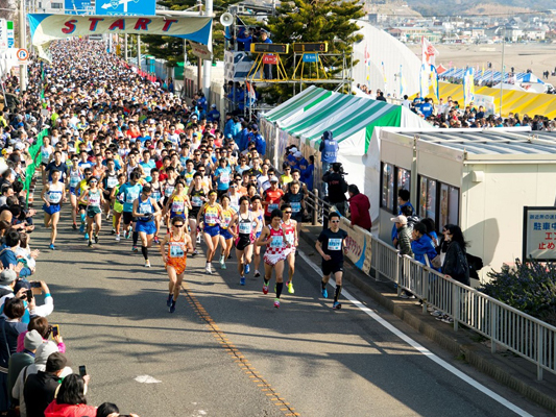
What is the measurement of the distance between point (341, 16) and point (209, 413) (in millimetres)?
38317

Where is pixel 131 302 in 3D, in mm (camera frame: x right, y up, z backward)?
(-2149, -1389, -14130)

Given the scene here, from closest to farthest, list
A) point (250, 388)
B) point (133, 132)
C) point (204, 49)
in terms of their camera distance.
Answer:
point (250, 388) < point (133, 132) < point (204, 49)

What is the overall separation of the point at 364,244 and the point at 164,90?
2112 inches

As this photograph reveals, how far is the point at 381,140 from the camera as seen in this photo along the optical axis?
693 inches

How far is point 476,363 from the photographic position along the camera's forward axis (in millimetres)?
10760

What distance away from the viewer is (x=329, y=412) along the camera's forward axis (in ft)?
30.5

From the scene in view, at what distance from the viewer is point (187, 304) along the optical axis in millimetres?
14079

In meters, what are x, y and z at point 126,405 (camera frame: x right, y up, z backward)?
(-1.50, -1.94, -9.49)

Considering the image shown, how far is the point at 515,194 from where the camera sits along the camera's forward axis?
13800 millimetres

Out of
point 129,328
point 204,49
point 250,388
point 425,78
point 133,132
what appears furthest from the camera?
point 425,78

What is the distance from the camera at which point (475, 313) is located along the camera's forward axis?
11.2 meters

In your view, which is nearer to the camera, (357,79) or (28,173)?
(28,173)

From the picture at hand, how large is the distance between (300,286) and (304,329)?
9.50 ft

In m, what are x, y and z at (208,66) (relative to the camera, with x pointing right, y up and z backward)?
(-3.67, 7.48, -50.43)

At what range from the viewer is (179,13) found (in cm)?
3687

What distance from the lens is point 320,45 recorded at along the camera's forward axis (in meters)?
37.5

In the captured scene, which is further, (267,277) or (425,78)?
(425,78)

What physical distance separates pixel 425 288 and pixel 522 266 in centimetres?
139

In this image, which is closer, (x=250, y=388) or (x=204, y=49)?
(x=250, y=388)

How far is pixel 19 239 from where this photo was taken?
11.0 meters

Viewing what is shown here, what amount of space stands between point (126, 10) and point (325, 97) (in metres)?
11.3

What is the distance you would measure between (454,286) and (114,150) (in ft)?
41.0
